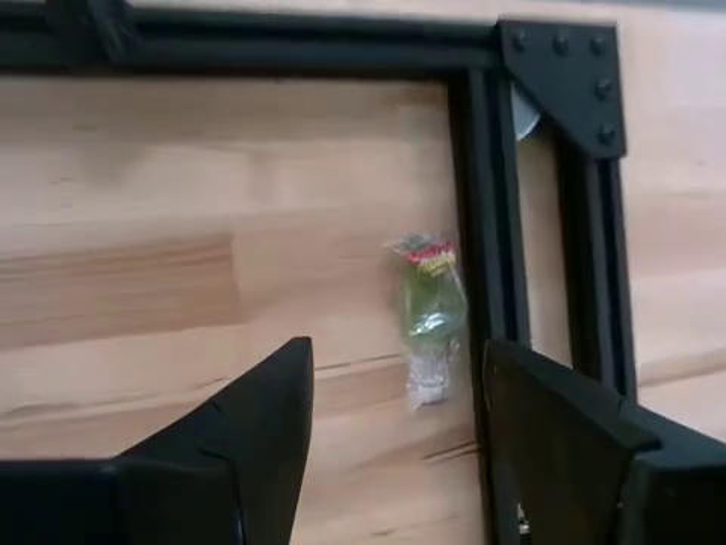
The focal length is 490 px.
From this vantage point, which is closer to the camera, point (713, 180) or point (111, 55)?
point (111, 55)

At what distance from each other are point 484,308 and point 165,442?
0.571 ft

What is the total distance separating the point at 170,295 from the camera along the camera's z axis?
191 mm

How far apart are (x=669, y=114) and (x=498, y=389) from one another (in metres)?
0.23

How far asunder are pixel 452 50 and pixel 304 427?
176 millimetres

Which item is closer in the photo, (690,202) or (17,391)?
(17,391)

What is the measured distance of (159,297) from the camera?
0.19 meters

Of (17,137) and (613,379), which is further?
(613,379)

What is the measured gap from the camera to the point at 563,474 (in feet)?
0.24

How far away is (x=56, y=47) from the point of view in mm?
172

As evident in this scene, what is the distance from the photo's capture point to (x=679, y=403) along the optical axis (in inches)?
10.02

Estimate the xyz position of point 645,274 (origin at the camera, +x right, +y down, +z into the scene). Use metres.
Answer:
(0.141, 0.001, 0.245)

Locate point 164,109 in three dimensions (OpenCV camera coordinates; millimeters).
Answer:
(-78, -63, 190)

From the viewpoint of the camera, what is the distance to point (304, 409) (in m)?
0.09

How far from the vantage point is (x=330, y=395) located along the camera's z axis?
8.21 inches

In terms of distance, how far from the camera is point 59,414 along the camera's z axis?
0.590 ft

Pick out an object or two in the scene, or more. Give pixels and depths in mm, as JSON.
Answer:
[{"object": "stray green-wrapped sweet", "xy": [430, 315], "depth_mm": 221}]

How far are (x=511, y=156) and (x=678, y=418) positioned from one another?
0.545 feet
